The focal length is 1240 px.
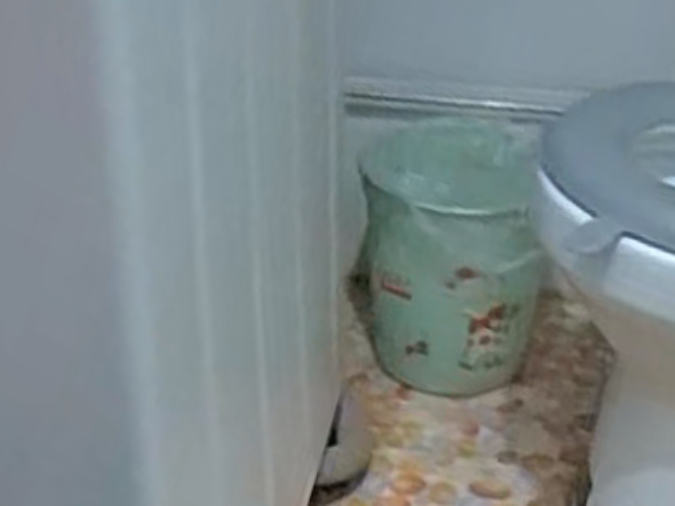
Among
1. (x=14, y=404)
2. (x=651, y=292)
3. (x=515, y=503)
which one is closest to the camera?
(x=14, y=404)

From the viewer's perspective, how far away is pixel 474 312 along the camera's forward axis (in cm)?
128.3

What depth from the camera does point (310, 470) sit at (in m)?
1.077

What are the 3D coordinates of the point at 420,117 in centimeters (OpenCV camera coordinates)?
(9.2, -15.2, 137.8)

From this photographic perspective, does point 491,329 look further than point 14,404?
Yes

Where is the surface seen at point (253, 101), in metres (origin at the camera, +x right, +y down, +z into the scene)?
(-0.053, -0.096, 0.795)

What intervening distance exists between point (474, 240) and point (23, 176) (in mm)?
693

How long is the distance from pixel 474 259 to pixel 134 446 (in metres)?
0.632

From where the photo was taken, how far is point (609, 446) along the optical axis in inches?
41.90

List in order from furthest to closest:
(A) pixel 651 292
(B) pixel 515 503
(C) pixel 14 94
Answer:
(B) pixel 515 503, (A) pixel 651 292, (C) pixel 14 94

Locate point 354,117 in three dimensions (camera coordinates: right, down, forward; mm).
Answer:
(19, -151, 1375)

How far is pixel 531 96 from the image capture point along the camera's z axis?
1.395 metres

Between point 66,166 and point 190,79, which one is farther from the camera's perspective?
point 190,79

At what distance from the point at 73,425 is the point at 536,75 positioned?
91.6 centimetres

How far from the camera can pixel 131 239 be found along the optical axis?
62.2cm

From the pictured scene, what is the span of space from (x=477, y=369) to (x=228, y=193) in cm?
63.5

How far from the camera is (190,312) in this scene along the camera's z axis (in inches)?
28.30

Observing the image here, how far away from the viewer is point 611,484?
107.9 centimetres

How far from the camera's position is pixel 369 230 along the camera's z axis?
1299mm

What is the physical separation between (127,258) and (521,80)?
907 mm

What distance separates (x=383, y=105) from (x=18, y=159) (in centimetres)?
81.2

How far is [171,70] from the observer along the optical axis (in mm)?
646
